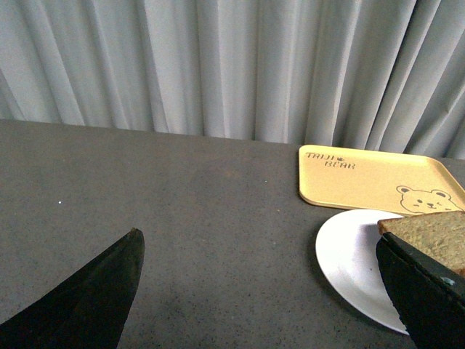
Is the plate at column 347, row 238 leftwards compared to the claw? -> No
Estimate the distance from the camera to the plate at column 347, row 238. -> 16.6in
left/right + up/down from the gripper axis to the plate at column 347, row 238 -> Right 6.3in, down 8.6in
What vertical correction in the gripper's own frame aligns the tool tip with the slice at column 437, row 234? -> Down 6.7in
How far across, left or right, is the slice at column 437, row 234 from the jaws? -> Right 9.7in
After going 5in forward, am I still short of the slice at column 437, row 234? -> Yes
